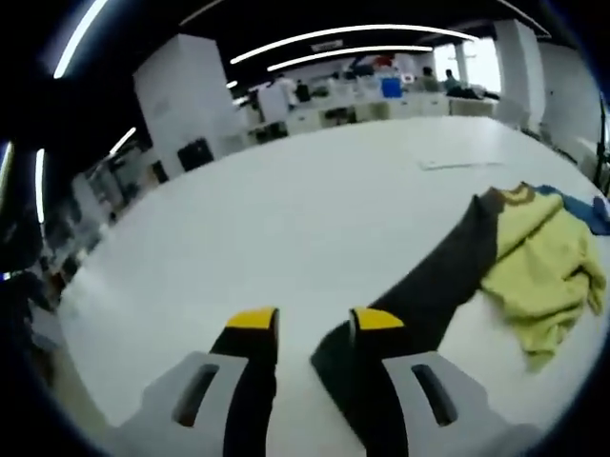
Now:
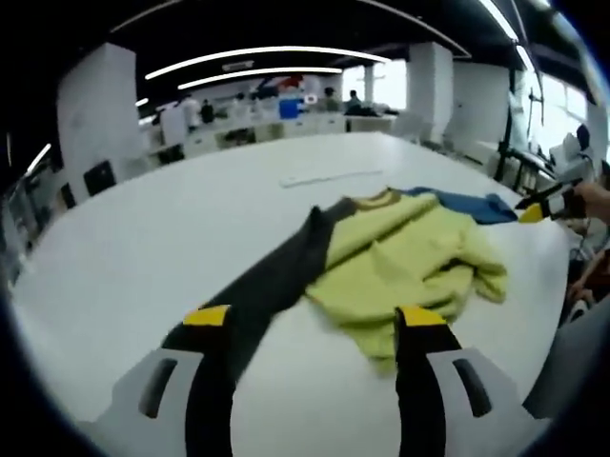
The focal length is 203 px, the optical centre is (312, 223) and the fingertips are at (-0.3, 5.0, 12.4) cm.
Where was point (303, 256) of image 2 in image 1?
[475, 246]
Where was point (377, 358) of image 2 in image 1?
[529, 353]
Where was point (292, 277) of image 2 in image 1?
[469, 267]
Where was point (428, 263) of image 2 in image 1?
[565, 267]
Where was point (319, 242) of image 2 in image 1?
[487, 233]
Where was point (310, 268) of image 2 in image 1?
[483, 259]
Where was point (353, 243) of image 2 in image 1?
[514, 238]
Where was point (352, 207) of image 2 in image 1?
[500, 199]
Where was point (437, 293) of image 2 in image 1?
[573, 297]
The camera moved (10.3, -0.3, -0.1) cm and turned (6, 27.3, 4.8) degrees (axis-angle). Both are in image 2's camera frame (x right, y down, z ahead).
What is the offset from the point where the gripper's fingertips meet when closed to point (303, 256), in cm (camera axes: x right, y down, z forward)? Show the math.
In image 1: (475, 246)
Lens distortion: too large to triangulate
Depth by eye ≈ 24.4 cm
Right of the camera = (x - centre x) * depth / focal length = (303 - 312) * 24.4 / 203 = -1.1 cm
Down from the camera = (y - centre y) * depth / focal length = (256 - 223) * 24.4 / 203 = 4.0 cm
Offset = (right, down, depth) - fingertips = (-1.1, 4.0, 24.4) - (-0.3, 5.0, 12.4) = (-0.8, -1.0, 12.0) cm
Between the fingers? no
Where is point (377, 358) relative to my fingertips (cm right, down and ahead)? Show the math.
In image 1: (529, 353)
Lens distortion: too large to triangulate
Depth by eye ≈ 14.4 cm
Right of the camera ≈ 5.8 cm
Down from the camera ≈ 12.0 cm
Offset = (right, down, depth) - fingertips = (5.8, 12.0, 14.4) - (-0.3, 5.0, 12.4) = (6.1, 7.0, 2.0) cm
Between the fingers? no
